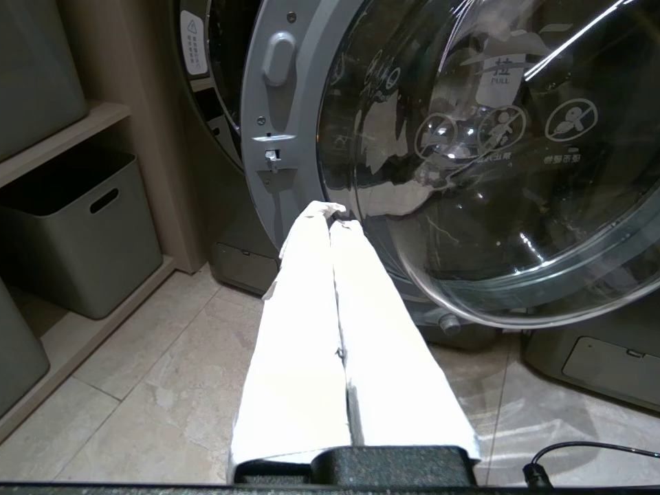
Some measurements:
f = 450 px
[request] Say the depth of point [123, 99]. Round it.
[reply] I'd estimate 36 in.
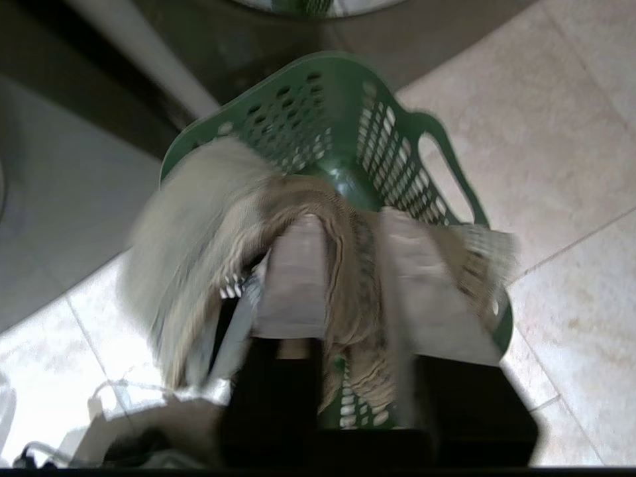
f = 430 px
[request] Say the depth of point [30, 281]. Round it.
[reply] I'd estimate 26 in.
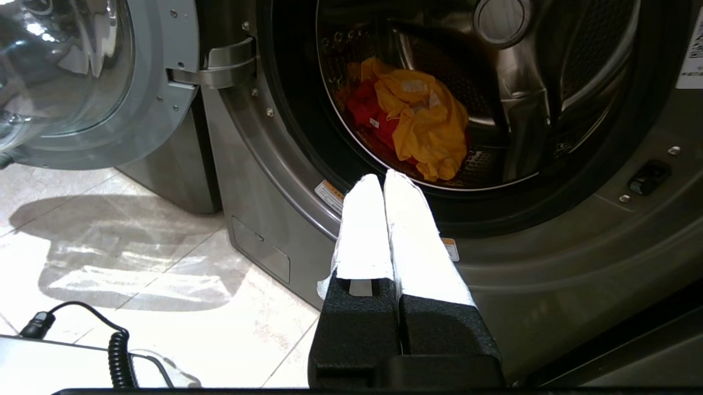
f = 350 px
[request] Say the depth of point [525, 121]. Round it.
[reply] I'd estimate 30 in.
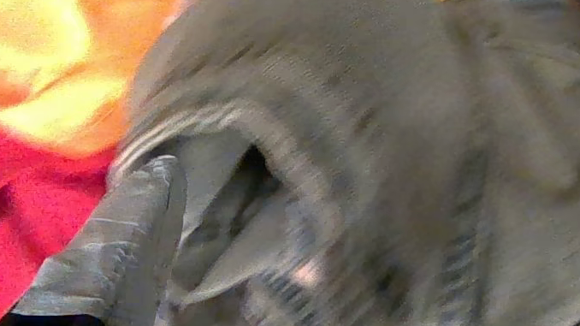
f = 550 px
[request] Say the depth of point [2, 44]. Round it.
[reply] I'd estimate 8 in.
